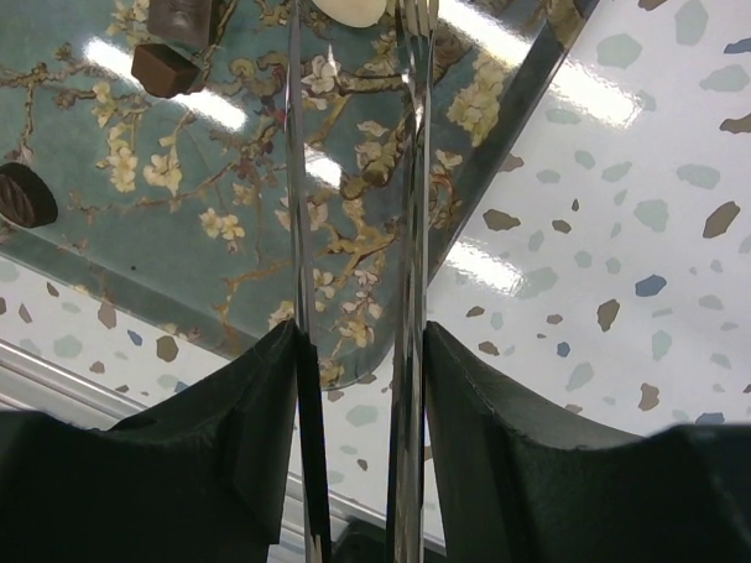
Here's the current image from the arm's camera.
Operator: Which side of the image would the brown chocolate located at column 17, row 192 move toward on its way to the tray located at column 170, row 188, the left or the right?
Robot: right
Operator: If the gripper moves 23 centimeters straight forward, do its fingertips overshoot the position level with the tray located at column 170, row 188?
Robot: yes
